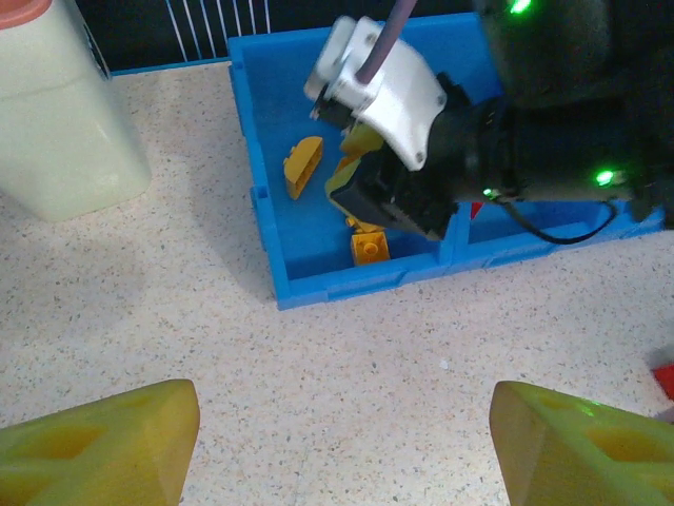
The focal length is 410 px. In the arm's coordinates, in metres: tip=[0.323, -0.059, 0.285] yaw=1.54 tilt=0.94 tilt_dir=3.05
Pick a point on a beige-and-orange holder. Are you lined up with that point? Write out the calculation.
Beige-and-orange holder: pixel (63, 105)
Where the gripper would land if lowered straight down: (315, 443)
Error right in the picture: about -0.198 m
Error up in the picture: about 0.219 m
Picture right, in the arm's axes = (cos(yaw), sin(yaw)) = (cos(1.54), sin(1.54)) = (0.031, 1.000)
Picture up, in the arm's axes = (-sin(yaw), cos(yaw)) = (-1.000, 0.031)
Move = error right * picture right + error up * picture up = -0.198 * (0.031, 1.000) + 0.219 * (-1.000, 0.031) = (-0.225, -0.191) m
Goal = tip + move = (0.323, -0.059) + (-0.225, -0.191) = (0.098, -0.250) m
Length of the move = sqrt((-0.225)^2 + (-0.191)^2) = 0.295 m
Lined up (within 0.02 m)? 0.295 >= 0.02, so no
